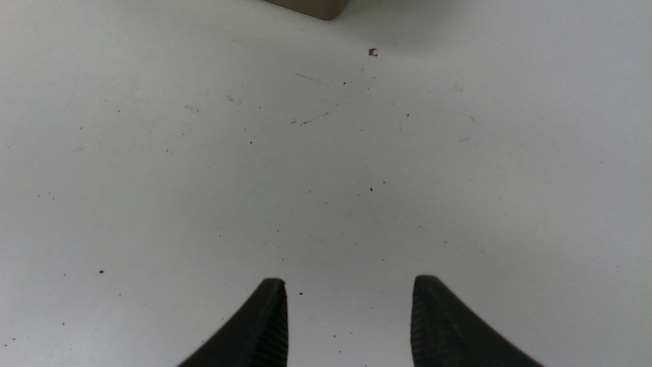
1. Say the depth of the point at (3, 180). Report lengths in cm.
31.5 cm
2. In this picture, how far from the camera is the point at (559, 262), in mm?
303 mm
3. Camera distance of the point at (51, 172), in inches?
12.6 in
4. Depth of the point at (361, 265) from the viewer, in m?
0.295 m
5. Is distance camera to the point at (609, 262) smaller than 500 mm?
yes
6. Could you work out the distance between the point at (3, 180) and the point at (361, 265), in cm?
24.9 cm
